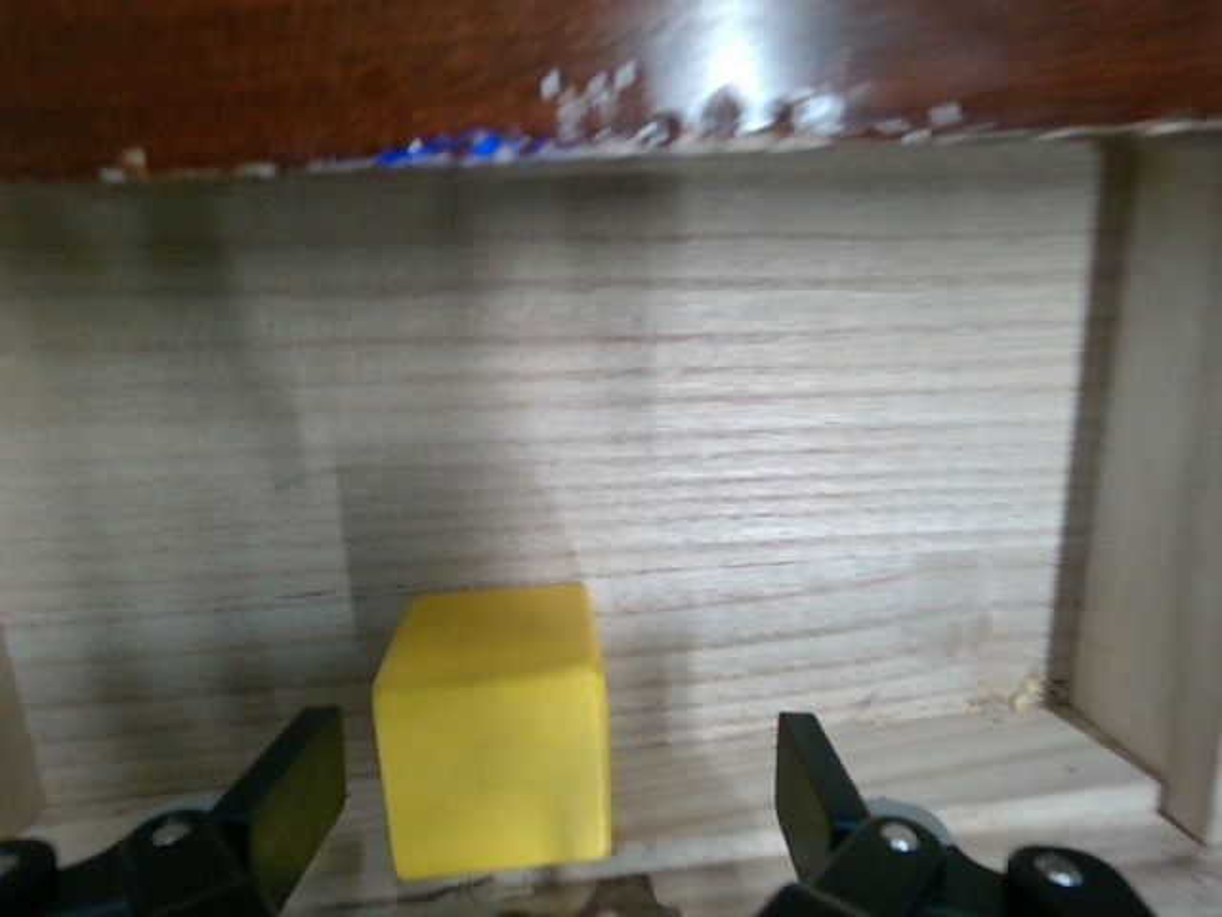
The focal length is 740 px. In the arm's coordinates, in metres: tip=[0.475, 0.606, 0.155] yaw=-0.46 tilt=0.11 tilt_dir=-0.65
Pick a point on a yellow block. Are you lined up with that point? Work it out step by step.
Yellow block: at (489, 688)
Where the gripper would land: (567, 730)
Gap right in the picture ≈ -0.016 m
Gap up in the picture ≈ 0.014 m
Picture right, in the arm's axes = (cos(yaw), sin(yaw)) = (cos(-0.46), sin(-0.46)) = (0.896, -0.444)
Picture up, in the arm's axes = (-sin(yaw), cos(yaw)) = (0.444, 0.896)
Move = gap right · picture right + gap up · picture up = -0.016 · (0.896, -0.444) + 0.014 · (0.444, 0.896) = (-0.008, 0.020) m
Target = tip + move = (0.475, 0.606) + (-0.008, 0.020) = (0.467, 0.626) m
Length of the move = √((-0.008)² + 0.020²) = 0.022 m
Lined up (within 0.02 m)? 0.022 ≥ 0.02, so no
